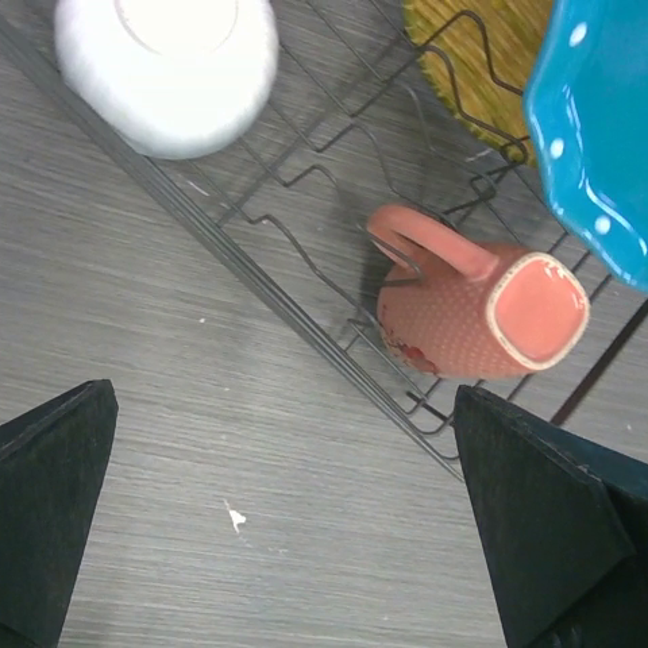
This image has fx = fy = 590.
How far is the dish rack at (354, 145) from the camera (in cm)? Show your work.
Actual size ≈ 19.4 cm
Edge pixels: (216, 256), (415, 46)
Size in pixels = √((415 - 216)² + (256 - 46)²) = 289 px
Depth = focal length × actual size / size in pixels = 590 × 19.4 / 289 = 39.6 cm
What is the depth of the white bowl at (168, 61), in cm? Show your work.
Actual size ≈ 10.4 cm
Edge pixels: (64, 79), (273, 79)
Size in pixels = 273 - 64 = 209 px
Depth = focal length × actual size / size in pixels = 590 × 10.4 / 209 = 29.4 cm
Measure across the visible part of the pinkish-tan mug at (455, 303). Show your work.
Actual size ≈ 10.8 cm
Edge pixels: (386, 280), (573, 342)
Size in pixels = √((573 - 386)² + (342 - 280)²) = 197 px
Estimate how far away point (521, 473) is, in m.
0.106
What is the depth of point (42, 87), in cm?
33.3
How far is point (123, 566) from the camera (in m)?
0.355
